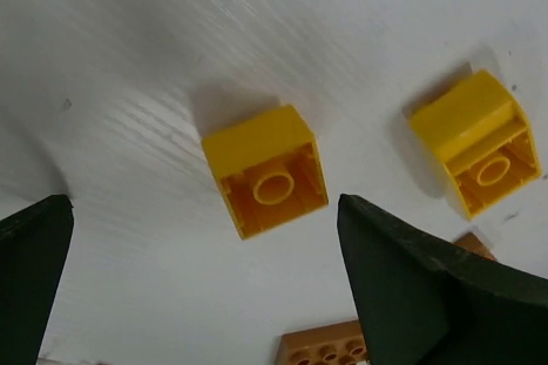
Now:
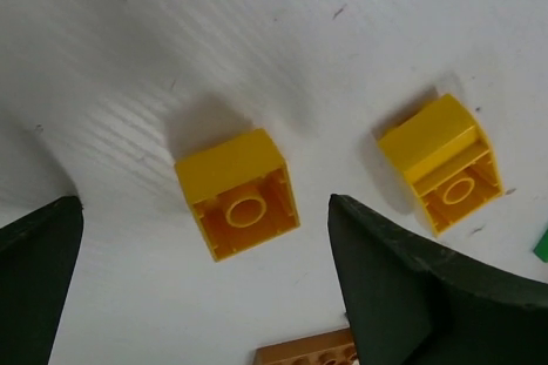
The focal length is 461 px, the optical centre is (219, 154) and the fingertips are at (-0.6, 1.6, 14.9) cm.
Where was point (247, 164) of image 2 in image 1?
[274, 140]
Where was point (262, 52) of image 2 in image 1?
[290, 25]
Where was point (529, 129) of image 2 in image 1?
out of view
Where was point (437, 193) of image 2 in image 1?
[470, 173]
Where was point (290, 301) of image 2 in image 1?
[317, 285]
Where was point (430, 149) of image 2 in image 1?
[463, 126]
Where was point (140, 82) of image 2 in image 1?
[165, 57]
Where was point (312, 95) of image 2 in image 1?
[341, 71]
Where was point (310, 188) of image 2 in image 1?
[338, 166]
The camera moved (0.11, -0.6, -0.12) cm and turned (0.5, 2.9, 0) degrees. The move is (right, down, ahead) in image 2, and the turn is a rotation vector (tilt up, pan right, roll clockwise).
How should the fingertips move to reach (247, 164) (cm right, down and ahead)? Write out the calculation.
Match in image 1: (274, 140)
Lens distortion: small
With the camera's turn undone = (274, 140) rotated by (-0.5, -2.9, 0) degrees = (250, 144)
Disparity in y = 144 - 164 = -20 px
Pixels from centre = 144 - 154 = -10 px
Depth = (focal length * move down - pixels from centre * move ahead) / disparity = (461 * (-0.6) - (-10) * (-0.12)) / (-20) = (-276.6 - 1.2) / (-20) = -277.8 / (-20) = 13.9 cm
Right of the camera = (x - centre x) * depth / focal length = (247 - 219) * 13.9 / 461 = 0.8 cm
Down from the camera = (y - centre y) * depth / focal length = (164 - 154) * 13.9 / 461 = 0.3 cm
Offset = (right, down, depth) - fingertips = (0.8, 0.3, 13.9) - (-0.6, 1.6, 14.9) = (1.4, -1.3, -1.0) cm
Would closing now pinch that exact spot? maybe
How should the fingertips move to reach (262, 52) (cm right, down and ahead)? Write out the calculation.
Match in image 1: (290, 25)
Lens distortion: small
With the camera's turn undone = (290, 25) rotated by (-0.5, -2.9, 0) degrees = (266, 30)
Disparity in y = 30 - 52 = -22 px
Pixels from centre = 30 - 154 = -124 px
Depth = (focal length * move down - pixels from centre * move ahead) / disparity = (461 * (-0.6) - (-124) * (-0.12)) / (-22) = (-276.6 - 14.88) / (-22) = -291.48 / (-22) = 13.2 cm
Right of the camera = (x - centre x) * depth / focal length = (262 - 219) * 13.2 / 461 = 1.2 cm
Down from the camera = (y - centre y) * depth / focal length = (52 - 154) * 13.2 / 461 = -2.9 cm
Offset = (right, down, depth) - fingertips = (1.2, -2.9, 13.2) - (-0.6, 1.6, 14.9) = (1.8, -4.5, -1.7) cm
Would closing now pinch that exact spot? no
